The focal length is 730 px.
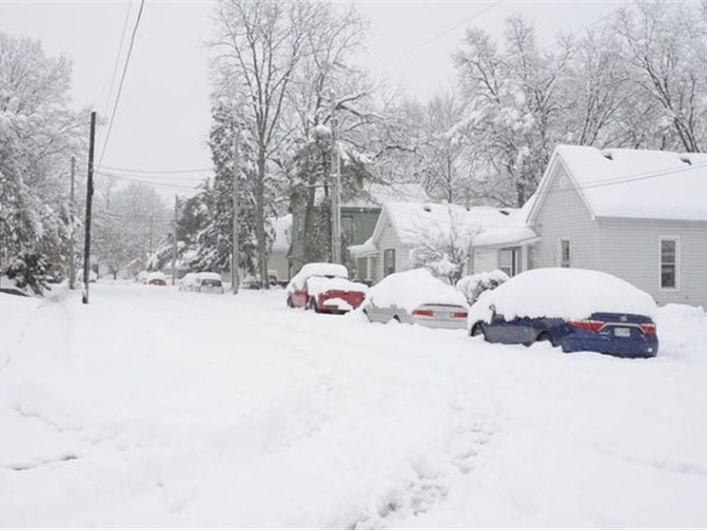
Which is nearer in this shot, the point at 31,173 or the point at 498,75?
the point at 31,173

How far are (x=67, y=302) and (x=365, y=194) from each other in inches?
729

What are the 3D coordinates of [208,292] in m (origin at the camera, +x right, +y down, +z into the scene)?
(-9.14, 1.75, 45.79)

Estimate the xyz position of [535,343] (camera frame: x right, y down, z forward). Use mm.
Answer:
(3242, 1409, 12978)

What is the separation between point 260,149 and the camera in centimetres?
4476

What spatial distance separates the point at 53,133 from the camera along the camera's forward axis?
135ft

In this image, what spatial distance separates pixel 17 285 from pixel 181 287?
16.5m

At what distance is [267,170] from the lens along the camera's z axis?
161ft

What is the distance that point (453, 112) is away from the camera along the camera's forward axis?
55.4 meters

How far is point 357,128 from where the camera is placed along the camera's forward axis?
142ft

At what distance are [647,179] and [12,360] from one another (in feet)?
78.6

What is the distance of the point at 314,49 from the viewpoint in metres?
44.5

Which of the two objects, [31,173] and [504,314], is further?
[31,173]

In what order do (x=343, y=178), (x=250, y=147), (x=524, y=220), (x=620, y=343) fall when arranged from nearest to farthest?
(x=620, y=343) → (x=524, y=220) → (x=343, y=178) → (x=250, y=147)

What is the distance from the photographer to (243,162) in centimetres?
5015

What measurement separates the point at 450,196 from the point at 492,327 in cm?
3881

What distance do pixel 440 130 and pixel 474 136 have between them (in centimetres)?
1072

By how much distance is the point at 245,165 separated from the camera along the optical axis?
50273 millimetres

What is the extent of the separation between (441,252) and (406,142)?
17712mm

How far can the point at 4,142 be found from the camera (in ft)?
104

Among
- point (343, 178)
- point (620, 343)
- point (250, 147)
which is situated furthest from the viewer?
point (250, 147)

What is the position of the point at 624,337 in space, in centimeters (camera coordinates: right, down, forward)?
(456, 122, 1224)

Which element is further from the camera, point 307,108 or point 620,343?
point 307,108
